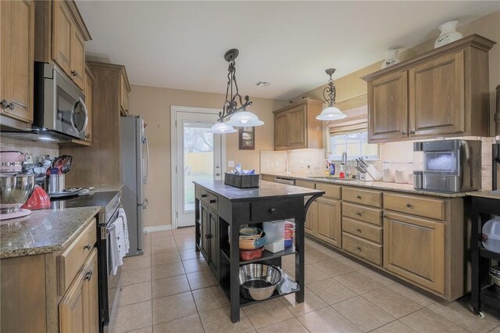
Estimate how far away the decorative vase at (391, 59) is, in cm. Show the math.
Opposite edges: (390, 49), (390, 66)
Actual size ~ 19.2 cm
Size in the image = 66 - 49 = 17 px
Focal length ~ 240 px
Depth = focal length * actual size / size in the image = 240 * 19.2 / 17 = 271.1 cm
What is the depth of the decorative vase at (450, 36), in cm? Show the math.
Opposite edges: (433, 46), (462, 35)
Actual size ~ 28.3 cm
Size in the image = sqrt((462 - 433)**2 + (46 - 35)**2) = 31 px
Depth = focal length * actual size / size in the image = 240 * 28.3 / 31 = 219.1 cm
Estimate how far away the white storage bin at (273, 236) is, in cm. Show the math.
Opposite edges: (273, 221), (273, 253)
Actual size ~ 27.3 cm
Size in the image = 253 - 221 = 32 px
Depth = focal length * actual size / size in the image = 240 * 27.3 / 32 = 204.8 cm
